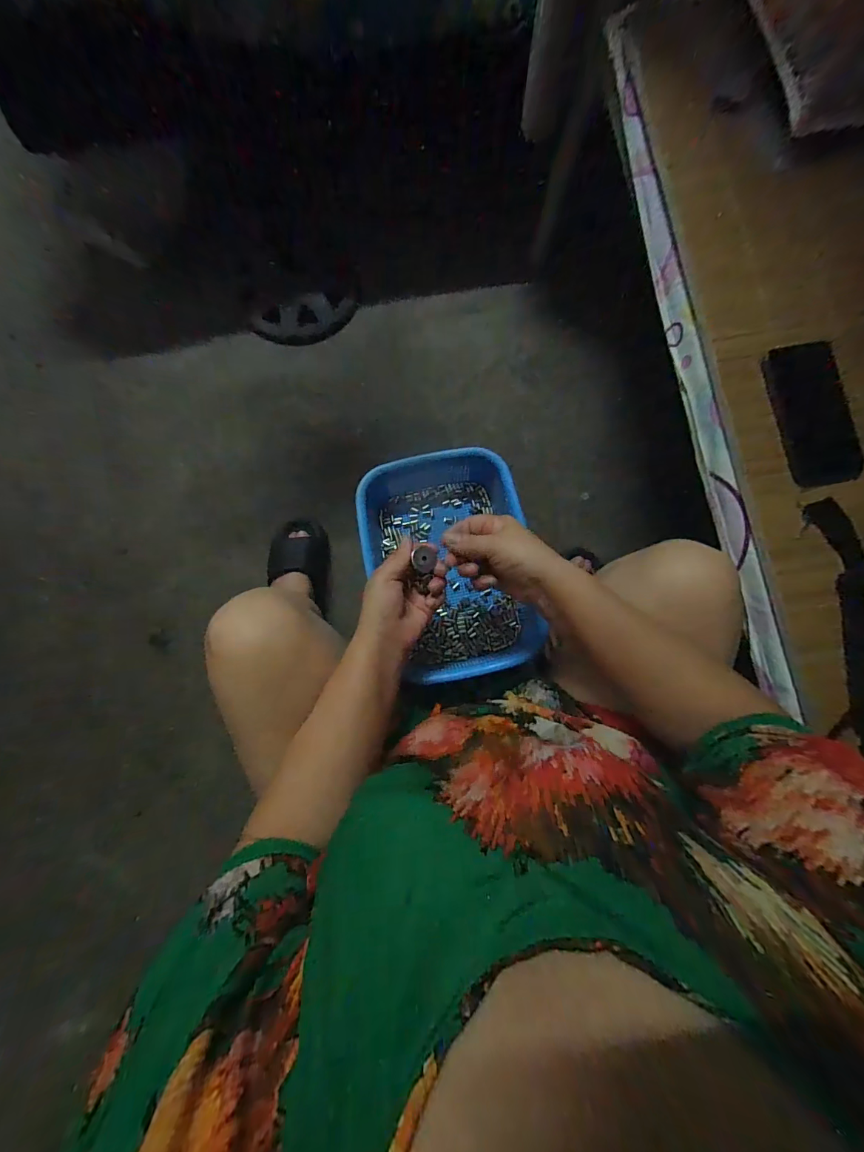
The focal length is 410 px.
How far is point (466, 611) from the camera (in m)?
0.525
